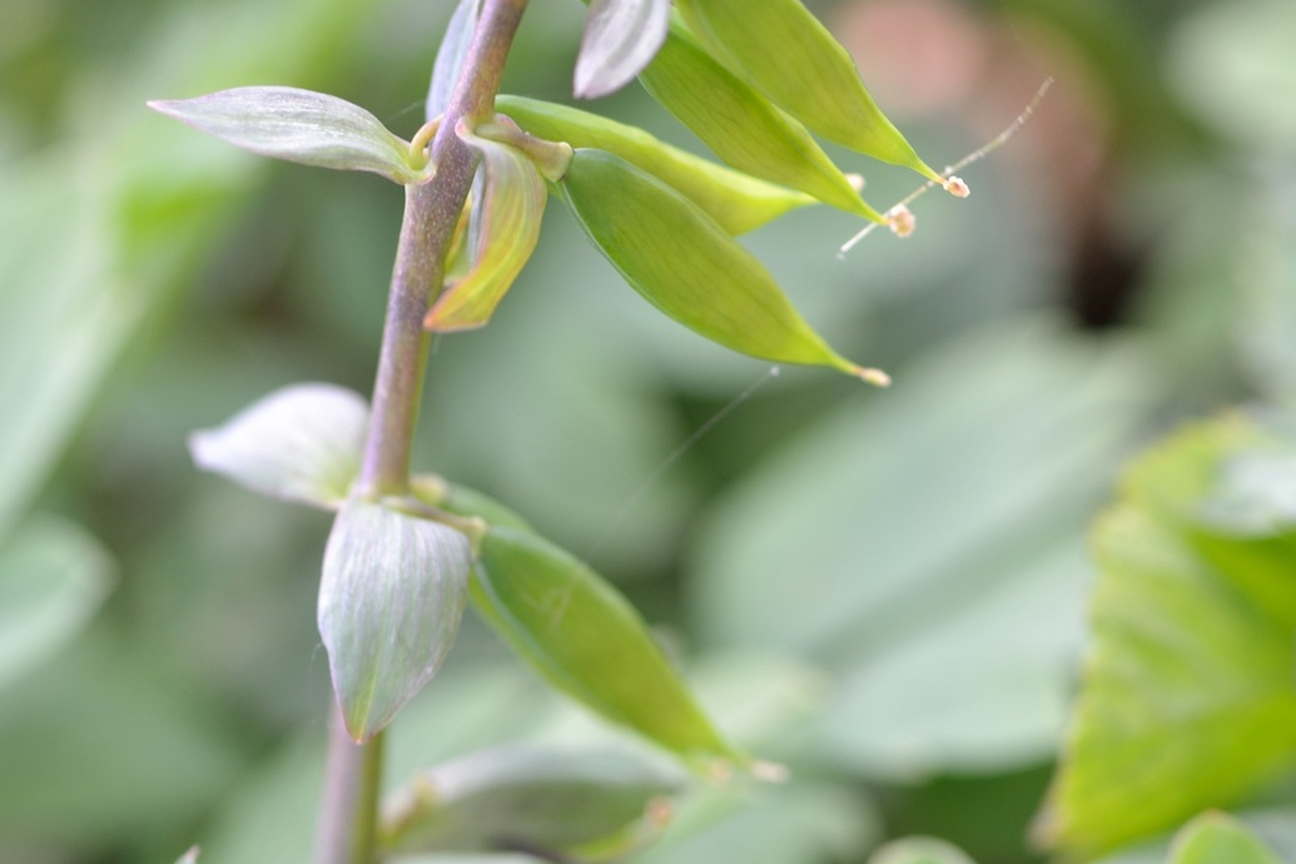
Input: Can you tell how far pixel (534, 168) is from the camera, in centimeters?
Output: I'd estimate 14.1 centimeters.
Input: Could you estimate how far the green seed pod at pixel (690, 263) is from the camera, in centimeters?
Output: Approximately 14.3 centimeters.
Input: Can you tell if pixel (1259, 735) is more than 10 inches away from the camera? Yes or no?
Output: no
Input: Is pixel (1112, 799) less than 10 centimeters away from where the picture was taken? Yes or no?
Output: no
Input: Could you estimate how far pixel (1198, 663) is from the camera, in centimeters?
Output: 18.3 centimeters or so.
